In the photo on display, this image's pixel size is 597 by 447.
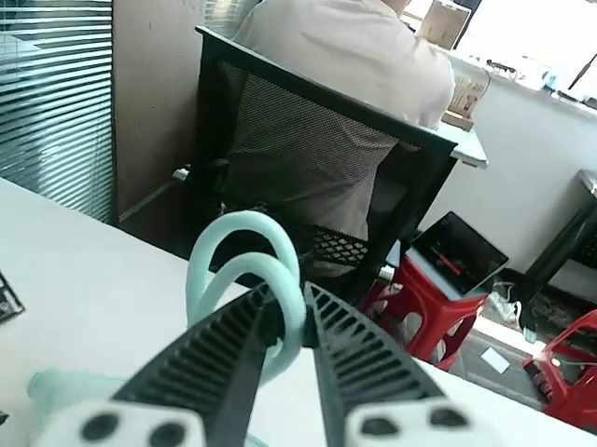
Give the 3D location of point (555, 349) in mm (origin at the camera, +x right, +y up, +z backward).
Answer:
(1088, -554, -1855)

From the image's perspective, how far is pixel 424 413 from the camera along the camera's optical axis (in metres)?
0.078

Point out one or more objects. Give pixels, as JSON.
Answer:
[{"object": "black mesh chair", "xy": [308, 158]}]

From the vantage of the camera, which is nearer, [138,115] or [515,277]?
[138,115]

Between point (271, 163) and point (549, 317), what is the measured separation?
195.8 centimetres

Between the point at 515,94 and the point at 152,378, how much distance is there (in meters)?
2.293

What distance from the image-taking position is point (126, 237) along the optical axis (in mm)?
606

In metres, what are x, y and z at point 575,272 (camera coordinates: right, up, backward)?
(1.446, -0.263, -2.286)

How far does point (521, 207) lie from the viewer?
2.232 meters

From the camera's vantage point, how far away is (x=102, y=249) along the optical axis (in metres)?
0.573

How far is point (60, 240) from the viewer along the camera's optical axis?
559 millimetres

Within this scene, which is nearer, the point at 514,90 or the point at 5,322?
the point at 5,322

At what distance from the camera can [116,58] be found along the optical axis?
112.6 centimetres

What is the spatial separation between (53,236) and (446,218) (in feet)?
3.996

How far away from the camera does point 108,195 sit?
1.358m

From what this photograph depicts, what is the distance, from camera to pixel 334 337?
0.109 meters

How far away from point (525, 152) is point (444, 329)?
118.2 centimetres

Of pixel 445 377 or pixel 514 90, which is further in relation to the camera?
pixel 514 90
